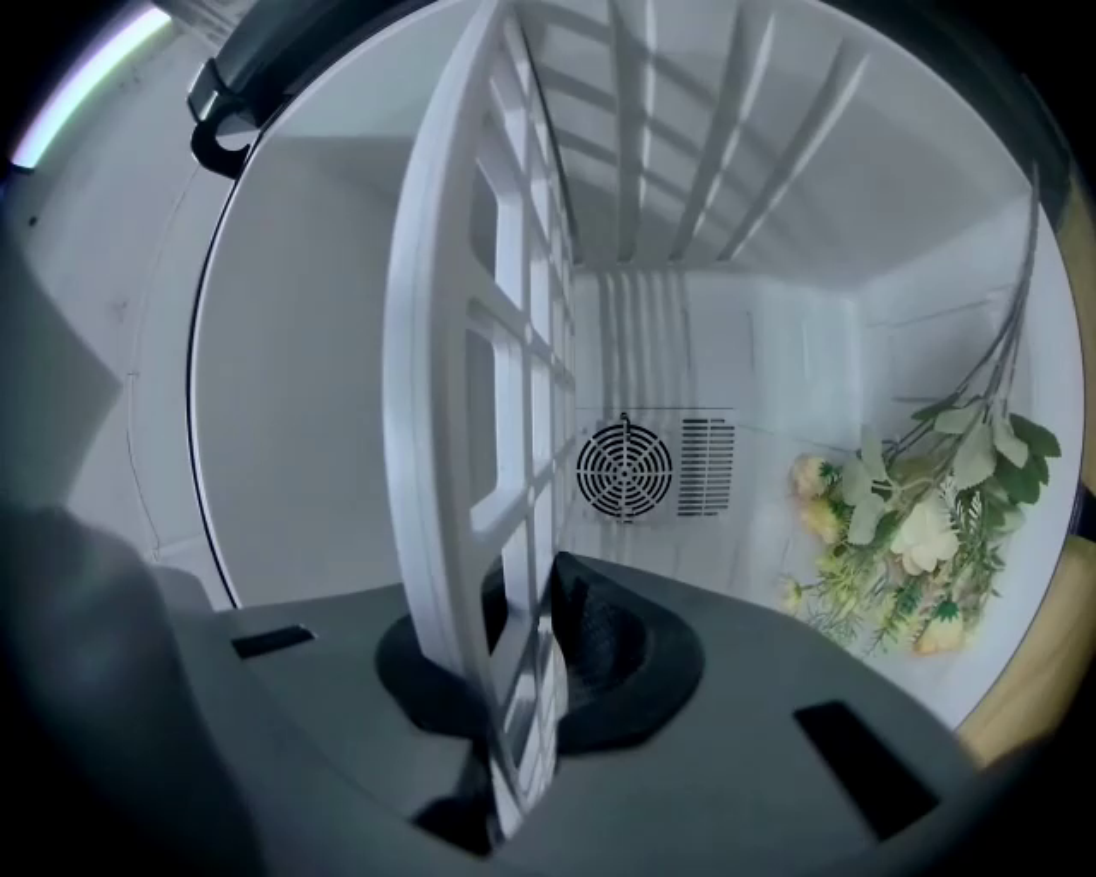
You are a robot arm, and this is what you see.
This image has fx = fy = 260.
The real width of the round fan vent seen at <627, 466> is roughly 8 cm.
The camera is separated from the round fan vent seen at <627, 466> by 20 cm.
